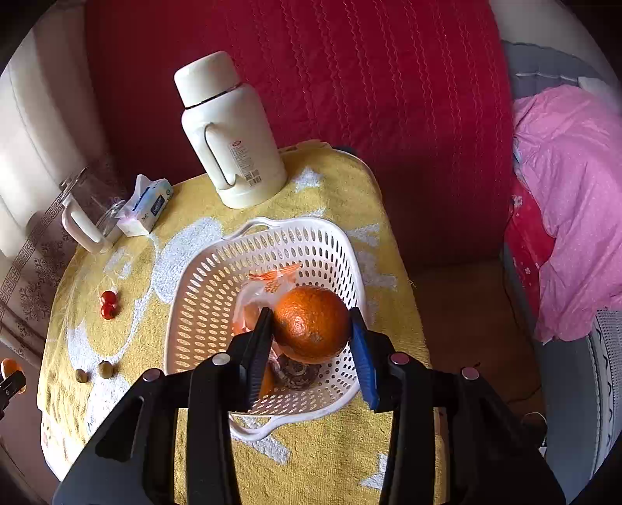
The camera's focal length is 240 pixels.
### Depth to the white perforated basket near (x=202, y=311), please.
21.9 centimetres

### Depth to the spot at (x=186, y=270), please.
21.4 centimetres

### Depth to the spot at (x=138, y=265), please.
34.5 centimetres

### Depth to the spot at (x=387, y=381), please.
6.9 centimetres

